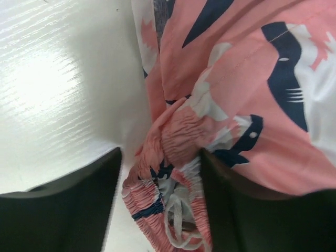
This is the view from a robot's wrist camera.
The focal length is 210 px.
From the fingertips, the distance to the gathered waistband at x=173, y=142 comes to 2.8 centimetres.
